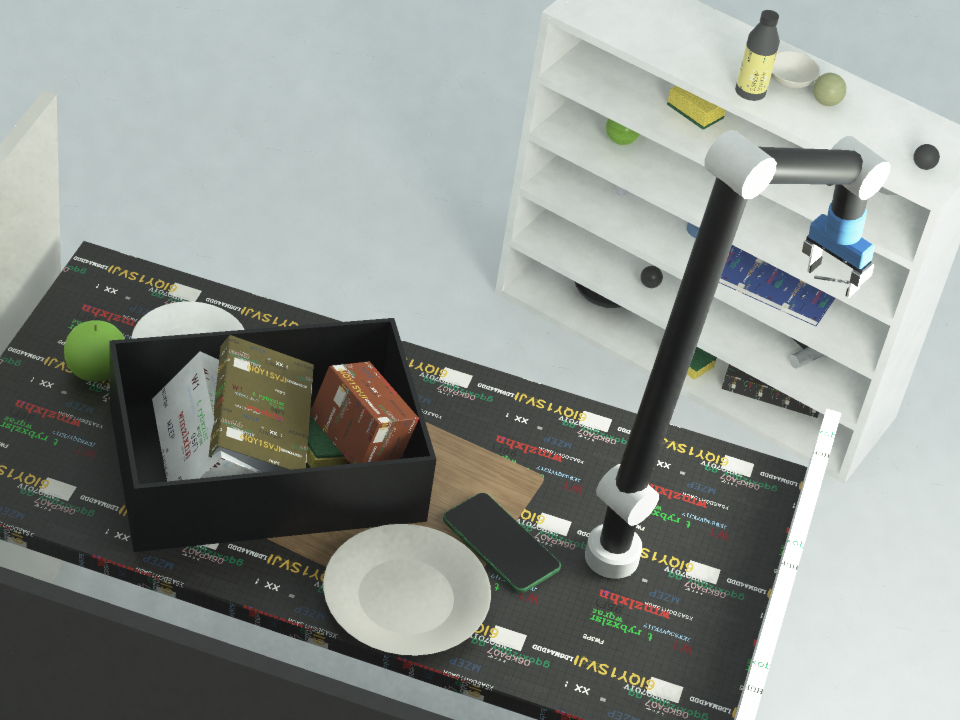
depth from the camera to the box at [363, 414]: 272 centimetres
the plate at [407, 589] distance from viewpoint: 271 centimetres
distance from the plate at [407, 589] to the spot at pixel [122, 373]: 48 centimetres
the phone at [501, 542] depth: 278 centimetres
